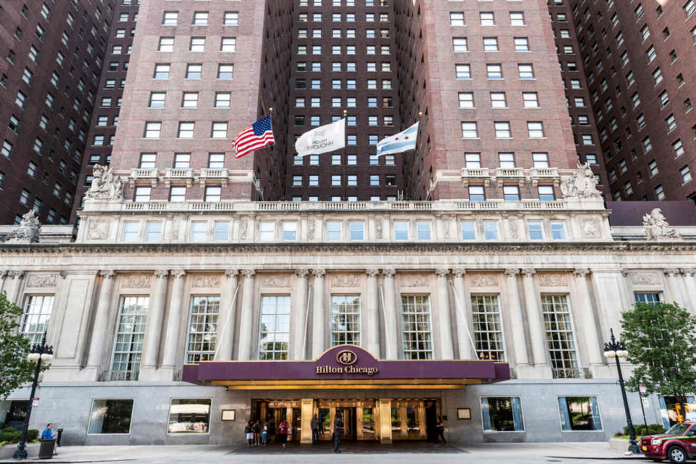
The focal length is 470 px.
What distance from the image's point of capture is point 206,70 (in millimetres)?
46719

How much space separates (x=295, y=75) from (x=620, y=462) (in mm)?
68132

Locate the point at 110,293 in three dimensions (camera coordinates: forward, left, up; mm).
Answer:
(37344, 18788, -4900)

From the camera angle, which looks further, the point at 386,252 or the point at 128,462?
the point at 386,252

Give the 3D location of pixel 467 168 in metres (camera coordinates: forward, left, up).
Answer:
(43.12, -10.96, 5.76)

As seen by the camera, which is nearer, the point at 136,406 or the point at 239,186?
the point at 136,406

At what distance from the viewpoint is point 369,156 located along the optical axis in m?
71.2

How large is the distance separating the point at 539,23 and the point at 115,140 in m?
43.9

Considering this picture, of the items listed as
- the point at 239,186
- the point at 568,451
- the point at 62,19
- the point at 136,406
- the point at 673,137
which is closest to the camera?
the point at 568,451

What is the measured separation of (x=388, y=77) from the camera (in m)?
76.2

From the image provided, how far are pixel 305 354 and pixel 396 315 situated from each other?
7.71 meters

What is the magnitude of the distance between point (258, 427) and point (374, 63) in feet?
202

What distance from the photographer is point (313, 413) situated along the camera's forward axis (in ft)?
116

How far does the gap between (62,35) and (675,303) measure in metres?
77.7

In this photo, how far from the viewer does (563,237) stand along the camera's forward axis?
40.0 meters

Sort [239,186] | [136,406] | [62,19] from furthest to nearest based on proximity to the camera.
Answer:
[62,19], [239,186], [136,406]

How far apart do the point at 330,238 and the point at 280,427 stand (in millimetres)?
15096

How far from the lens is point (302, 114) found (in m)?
73.7

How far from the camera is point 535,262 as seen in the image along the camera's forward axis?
38.6 m

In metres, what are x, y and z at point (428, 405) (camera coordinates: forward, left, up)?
(36.50, -6.22, -13.43)

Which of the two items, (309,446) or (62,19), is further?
(62,19)

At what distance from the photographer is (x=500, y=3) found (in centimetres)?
5016

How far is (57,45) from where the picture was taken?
64.6 m
